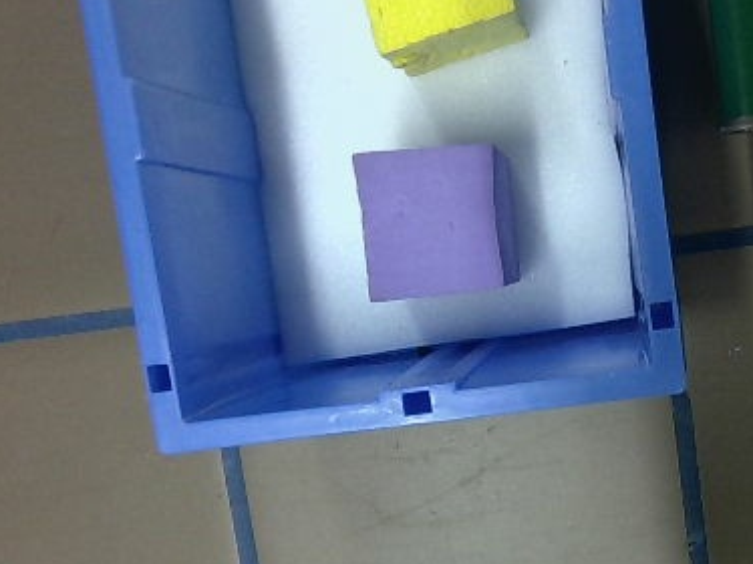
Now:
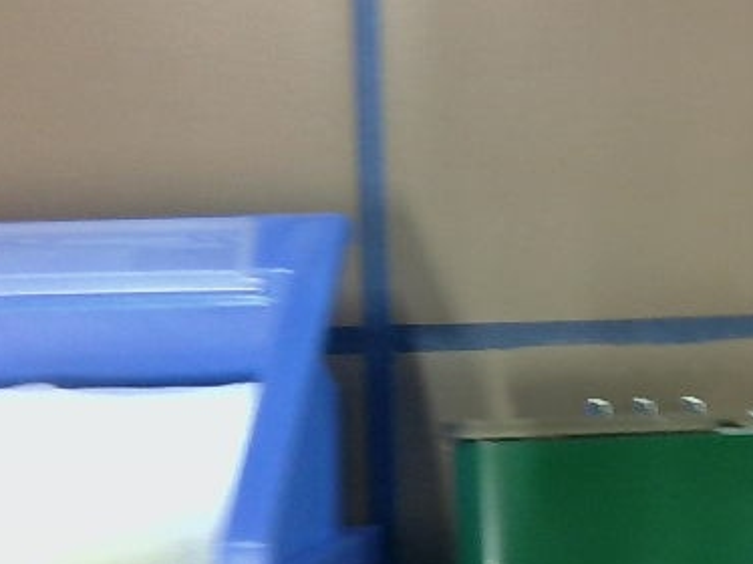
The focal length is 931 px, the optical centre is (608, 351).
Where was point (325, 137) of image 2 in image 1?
out of view
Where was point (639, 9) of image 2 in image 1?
out of view
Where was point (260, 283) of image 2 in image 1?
out of view
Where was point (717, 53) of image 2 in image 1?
out of view
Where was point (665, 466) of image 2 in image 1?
out of view
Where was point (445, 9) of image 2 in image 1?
out of view
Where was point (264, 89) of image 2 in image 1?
out of view
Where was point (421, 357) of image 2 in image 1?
out of view
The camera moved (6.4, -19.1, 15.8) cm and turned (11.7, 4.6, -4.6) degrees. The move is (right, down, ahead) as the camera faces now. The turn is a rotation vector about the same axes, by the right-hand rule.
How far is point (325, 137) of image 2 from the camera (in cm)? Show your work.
Same point in image 1: out of view, so can't triangulate
Depth by eye: about 33.8 cm
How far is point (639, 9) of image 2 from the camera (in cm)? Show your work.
Same point in image 1: out of view, so can't triangulate
Depth by eye: about 34.8 cm
